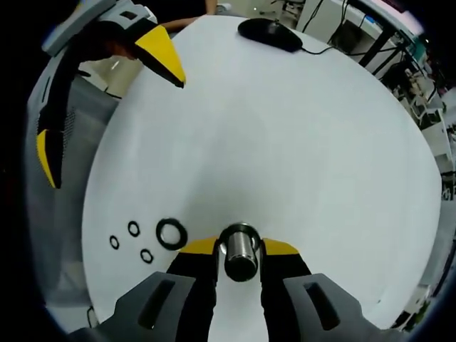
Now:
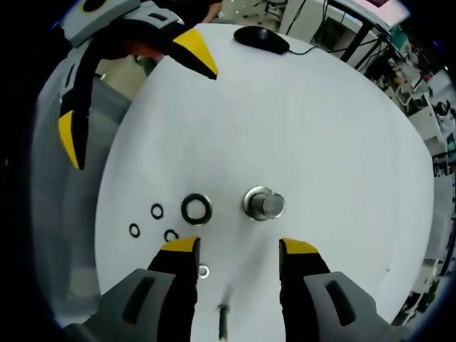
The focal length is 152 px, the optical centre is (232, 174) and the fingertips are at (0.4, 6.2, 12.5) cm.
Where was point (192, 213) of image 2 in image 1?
[165, 237]
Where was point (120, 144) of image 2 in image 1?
[104, 150]
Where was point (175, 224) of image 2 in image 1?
[150, 245]
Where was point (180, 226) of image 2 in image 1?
[155, 247]
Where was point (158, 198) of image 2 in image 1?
[135, 216]
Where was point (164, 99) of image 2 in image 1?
[149, 102]
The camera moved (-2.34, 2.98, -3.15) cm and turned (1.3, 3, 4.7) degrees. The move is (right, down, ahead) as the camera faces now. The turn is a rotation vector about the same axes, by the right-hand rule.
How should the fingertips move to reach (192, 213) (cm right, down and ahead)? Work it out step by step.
In image 1: (165, 237)
Lens distortion: too large to triangulate
Depth by eye ~ 16.2 cm
Right of the camera ~ -4.5 cm
Down from the camera ~ 4.3 cm
From the fingertips = (right, down, depth) - fingertips = (-4.5, 4.3, 16.2) - (0.4, 6.2, 12.5) = (-4.9, -1.9, 3.7) cm
Between the fingers? no
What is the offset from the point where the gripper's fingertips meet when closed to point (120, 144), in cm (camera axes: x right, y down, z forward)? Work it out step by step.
In image 1: (104, 150)
Lens distortion: too large to triangulate
Depth by eye ~ 17.5 cm
Right of the camera ~ -16.6 cm
Down from the camera ~ -4.5 cm
From the fingertips = (right, down, depth) - fingertips = (-16.6, -4.5, 17.5) - (0.4, 6.2, 12.5) = (-17.0, -10.7, 5.0) cm
Between the fingers? no
